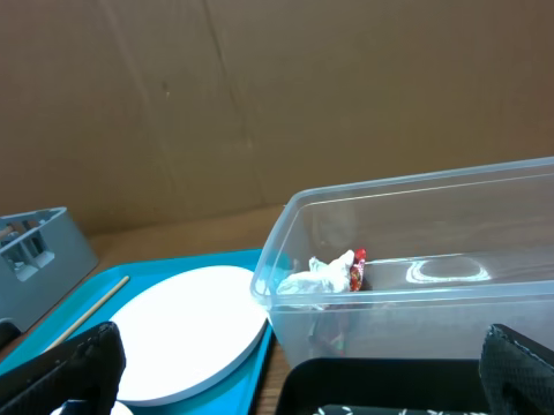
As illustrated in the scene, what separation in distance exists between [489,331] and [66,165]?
2.418 feet

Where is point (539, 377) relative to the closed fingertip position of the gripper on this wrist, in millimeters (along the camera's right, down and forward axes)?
(45, -1, -25)

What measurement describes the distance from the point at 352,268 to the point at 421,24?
1.120 feet

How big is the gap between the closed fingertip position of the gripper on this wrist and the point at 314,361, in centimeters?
18.2

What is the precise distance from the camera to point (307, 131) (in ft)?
1.890

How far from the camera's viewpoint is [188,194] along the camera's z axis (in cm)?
66.5

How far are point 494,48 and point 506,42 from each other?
0.016 meters

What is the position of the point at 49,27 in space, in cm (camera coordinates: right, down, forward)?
(-33.9, -27.0, 57.5)

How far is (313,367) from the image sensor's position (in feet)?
0.860

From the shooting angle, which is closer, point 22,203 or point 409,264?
point 409,264

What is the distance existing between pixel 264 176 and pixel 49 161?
390 mm

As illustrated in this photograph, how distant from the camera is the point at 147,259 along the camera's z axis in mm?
594

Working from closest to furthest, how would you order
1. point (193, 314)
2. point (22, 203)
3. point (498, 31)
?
point (193, 314) → point (498, 31) → point (22, 203)

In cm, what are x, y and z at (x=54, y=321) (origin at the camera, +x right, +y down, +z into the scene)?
(-27.6, 14.2, 48.2)

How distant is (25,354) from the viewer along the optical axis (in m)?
0.437

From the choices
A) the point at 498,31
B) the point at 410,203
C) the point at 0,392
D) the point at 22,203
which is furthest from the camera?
the point at 22,203

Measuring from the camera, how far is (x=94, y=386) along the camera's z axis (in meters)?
0.086

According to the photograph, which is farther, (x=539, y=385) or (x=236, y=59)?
(x=236, y=59)

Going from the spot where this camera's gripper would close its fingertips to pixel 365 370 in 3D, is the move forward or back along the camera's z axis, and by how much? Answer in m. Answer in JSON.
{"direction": "forward", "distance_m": 0.155}

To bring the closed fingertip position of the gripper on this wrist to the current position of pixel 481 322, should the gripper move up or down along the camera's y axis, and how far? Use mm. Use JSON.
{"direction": "down", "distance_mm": 38}

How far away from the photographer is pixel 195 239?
617mm

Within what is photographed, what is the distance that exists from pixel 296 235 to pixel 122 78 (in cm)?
40.5

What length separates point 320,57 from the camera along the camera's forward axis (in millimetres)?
524

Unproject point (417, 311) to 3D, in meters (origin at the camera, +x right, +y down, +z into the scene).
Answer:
(0.089, 0.066, 0.233)

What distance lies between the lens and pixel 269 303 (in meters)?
0.265

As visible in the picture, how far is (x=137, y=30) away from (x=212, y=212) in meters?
0.306
